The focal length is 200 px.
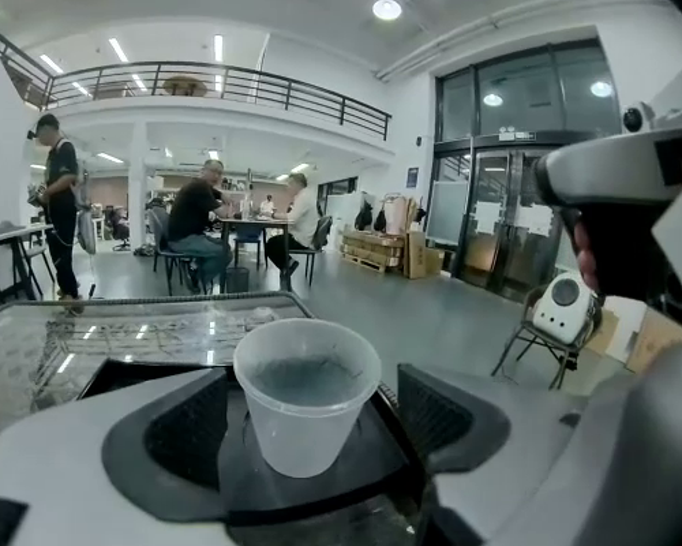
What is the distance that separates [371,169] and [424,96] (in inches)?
86.73

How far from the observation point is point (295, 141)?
3598 millimetres

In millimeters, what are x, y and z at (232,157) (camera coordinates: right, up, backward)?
(-2808, 3109, -4569)

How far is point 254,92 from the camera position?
9.684ft

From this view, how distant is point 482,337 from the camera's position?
1.763 metres

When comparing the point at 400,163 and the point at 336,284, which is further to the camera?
the point at 400,163

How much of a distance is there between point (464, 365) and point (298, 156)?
5125 millimetres

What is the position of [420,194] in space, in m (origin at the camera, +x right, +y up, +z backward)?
(1.676, 1.609, -4.060)

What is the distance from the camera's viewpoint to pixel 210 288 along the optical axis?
1842 millimetres

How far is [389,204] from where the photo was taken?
14.884ft

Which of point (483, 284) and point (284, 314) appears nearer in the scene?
point (284, 314)

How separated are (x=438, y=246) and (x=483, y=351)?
9.765 feet

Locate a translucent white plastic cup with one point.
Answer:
(306, 393)

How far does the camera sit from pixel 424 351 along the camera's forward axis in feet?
4.867

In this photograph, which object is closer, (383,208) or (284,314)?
(284,314)

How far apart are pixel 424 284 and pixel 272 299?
3.170 metres

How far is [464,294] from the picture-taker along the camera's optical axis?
2.974 meters

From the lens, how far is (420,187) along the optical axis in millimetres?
4042
